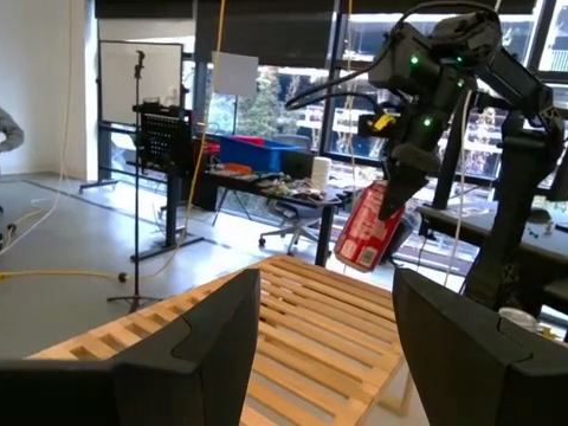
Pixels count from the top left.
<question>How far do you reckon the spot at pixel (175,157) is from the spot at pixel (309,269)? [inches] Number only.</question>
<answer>82.4</answer>
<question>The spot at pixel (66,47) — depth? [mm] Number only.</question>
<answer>4212</answer>
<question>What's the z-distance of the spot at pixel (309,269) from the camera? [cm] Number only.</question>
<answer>58.6</answer>
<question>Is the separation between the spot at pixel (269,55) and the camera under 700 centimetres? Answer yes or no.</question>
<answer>yes</answer>
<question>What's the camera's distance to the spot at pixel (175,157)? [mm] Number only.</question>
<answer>2494</answer>
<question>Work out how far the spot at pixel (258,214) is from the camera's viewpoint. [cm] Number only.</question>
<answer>416.4</answer>
